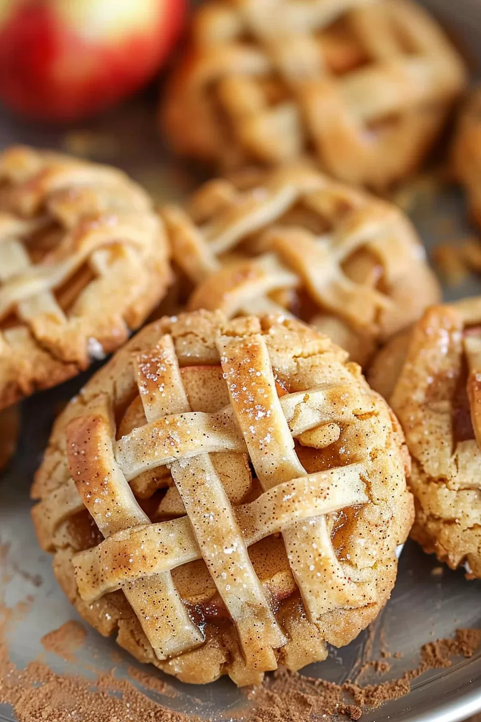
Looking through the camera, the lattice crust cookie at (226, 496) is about 22 cm away.
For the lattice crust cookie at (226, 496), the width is 8 cm.
